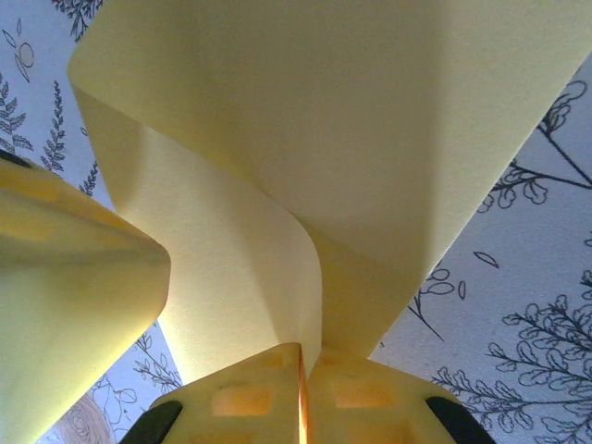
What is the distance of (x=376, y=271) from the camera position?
0.080 metres

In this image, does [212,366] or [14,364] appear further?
[212,366]

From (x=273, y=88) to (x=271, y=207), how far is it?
0.027m

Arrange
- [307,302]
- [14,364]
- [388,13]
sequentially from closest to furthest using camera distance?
1. [14,364]
2. [388,13]
3. [307,302]

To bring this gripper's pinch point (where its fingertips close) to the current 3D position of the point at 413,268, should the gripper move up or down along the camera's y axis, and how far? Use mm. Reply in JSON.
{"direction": "up", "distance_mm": 26}

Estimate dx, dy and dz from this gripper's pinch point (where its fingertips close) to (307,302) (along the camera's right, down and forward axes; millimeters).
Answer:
(1, -16, -5)

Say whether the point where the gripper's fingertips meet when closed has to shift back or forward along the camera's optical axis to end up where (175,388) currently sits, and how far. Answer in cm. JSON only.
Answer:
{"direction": "forward", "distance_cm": 2.4}

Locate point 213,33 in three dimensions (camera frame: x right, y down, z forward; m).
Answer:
(-0.020, -0.044, 0.084)

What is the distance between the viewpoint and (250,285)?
0.094m

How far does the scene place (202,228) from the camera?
0.319 ft

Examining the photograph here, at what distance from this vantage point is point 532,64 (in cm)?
6.0

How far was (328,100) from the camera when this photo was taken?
7.6 cm

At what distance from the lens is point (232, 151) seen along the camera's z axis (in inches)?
3.48

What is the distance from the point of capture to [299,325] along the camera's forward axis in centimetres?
9.1

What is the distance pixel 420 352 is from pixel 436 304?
1.2 cm

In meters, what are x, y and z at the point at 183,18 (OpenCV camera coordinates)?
(-0.028, -0.049, 0.087)

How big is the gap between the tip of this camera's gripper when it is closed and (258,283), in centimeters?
2.3

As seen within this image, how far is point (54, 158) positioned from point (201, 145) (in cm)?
6.4

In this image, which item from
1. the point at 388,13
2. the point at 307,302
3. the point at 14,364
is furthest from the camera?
the point at 307,302

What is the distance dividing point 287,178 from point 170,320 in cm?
6.1

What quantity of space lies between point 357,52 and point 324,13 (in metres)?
0.011

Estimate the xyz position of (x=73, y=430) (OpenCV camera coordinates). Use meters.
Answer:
(-0.095, 0.088, 0.151)

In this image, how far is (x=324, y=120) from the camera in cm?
7.7

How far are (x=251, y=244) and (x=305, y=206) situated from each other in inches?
0.73

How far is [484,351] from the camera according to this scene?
0.074 meters

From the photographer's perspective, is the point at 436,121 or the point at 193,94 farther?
the point at 193,94
